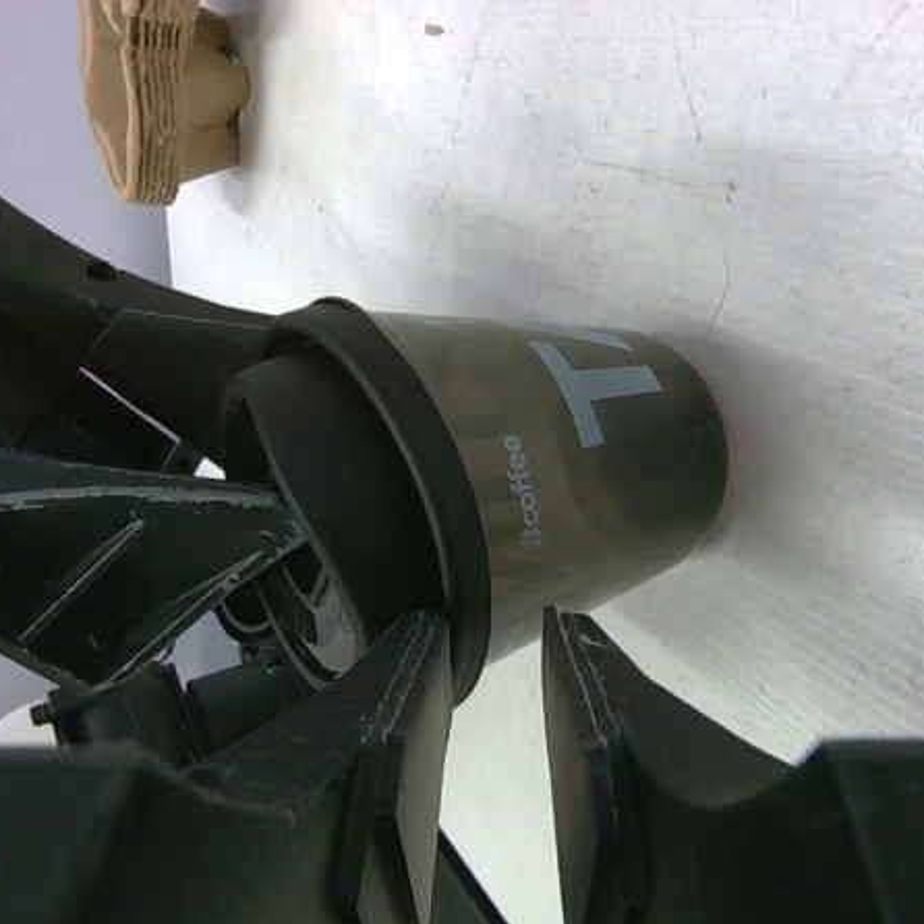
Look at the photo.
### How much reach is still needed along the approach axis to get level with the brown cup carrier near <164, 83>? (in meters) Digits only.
0.318

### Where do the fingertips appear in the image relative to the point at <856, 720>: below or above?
Above.

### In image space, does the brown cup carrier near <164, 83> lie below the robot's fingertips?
Nope.

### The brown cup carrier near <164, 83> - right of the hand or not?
Nope.

